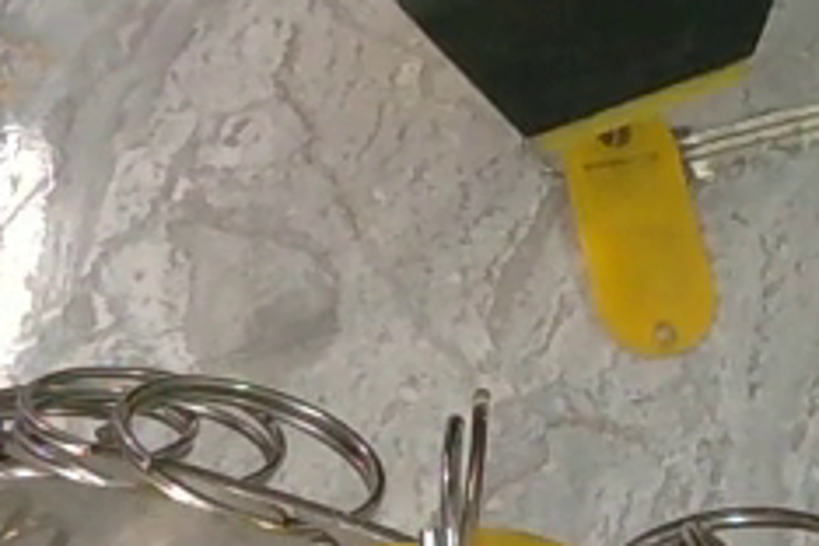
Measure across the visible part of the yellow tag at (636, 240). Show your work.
Physical span ≈ 2.2 cm
Edge pixels: (584, 254), (696, 226)
Apparent span = √((696 - 584)² + (254 - 226)²) = 115 px
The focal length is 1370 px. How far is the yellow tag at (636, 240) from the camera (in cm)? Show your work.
Depth = focal length · physical span / apparent span = 1370 · 2.2 / 115 = 26.2 cm
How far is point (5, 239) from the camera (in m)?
0.254
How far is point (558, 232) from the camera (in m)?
0.255
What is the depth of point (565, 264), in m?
0.252
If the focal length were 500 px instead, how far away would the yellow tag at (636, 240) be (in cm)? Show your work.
Depth = focal length · physical span / apparent span = 500 · 2.2 / 115 = 9.6 cm
